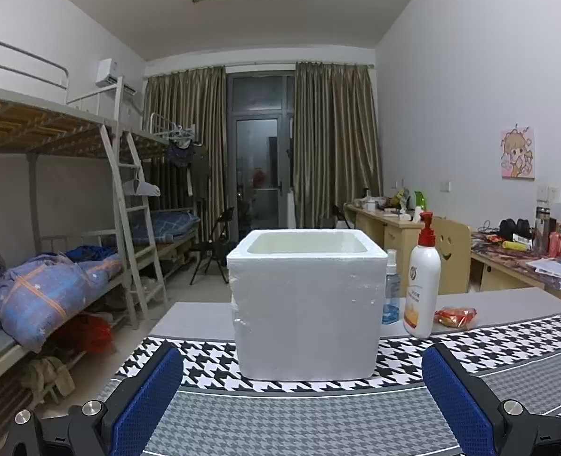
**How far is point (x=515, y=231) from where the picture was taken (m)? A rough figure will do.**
Around 1.08 m.

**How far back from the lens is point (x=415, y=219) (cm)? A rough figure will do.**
I'd say 187 cm.

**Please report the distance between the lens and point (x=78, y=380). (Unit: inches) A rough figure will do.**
Roughly 47 in.

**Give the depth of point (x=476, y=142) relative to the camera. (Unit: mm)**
1630 mm, roughly.

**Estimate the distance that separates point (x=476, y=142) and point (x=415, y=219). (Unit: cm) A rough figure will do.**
I get 74 cm.

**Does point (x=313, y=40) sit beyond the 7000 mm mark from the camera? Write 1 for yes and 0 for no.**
0

